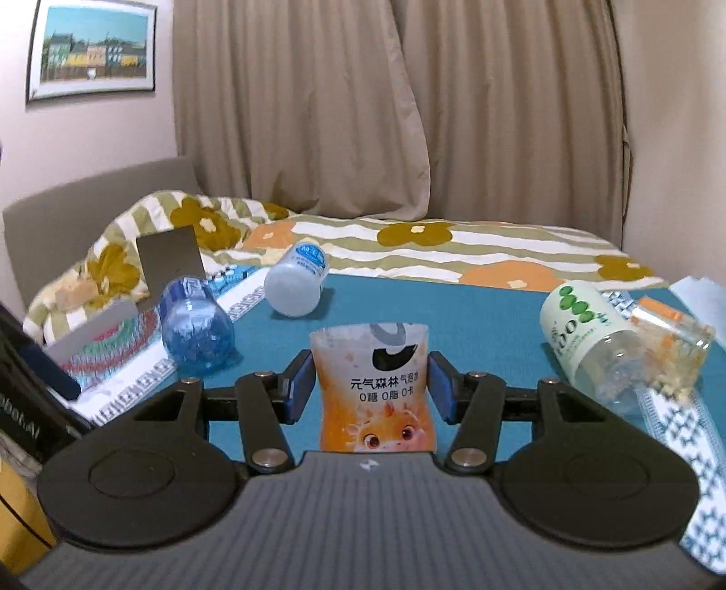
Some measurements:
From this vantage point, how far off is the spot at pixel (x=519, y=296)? 367mm, roughly.
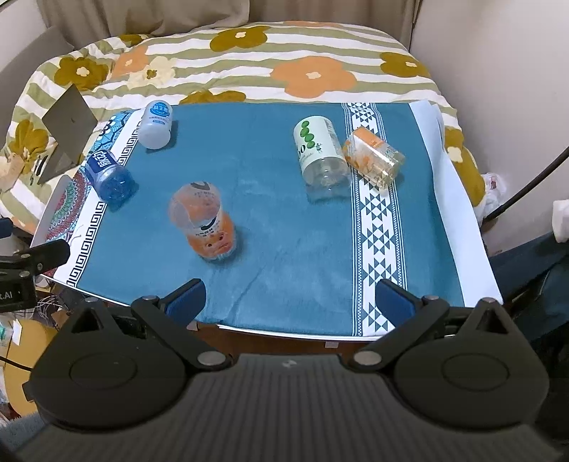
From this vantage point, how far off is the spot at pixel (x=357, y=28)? 1073mm, roughly.
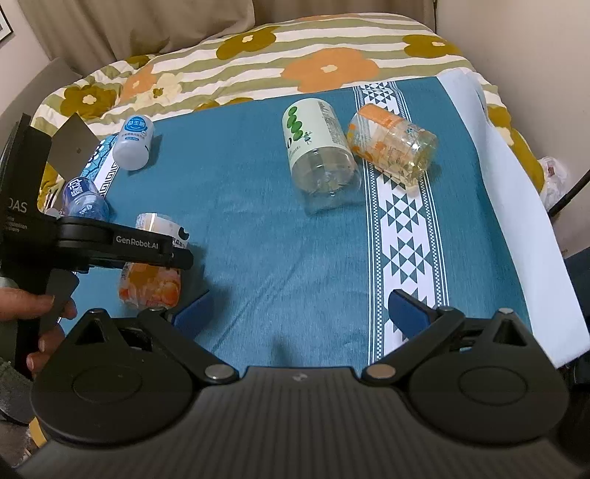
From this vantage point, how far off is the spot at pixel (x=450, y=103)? 325mm, roughly.
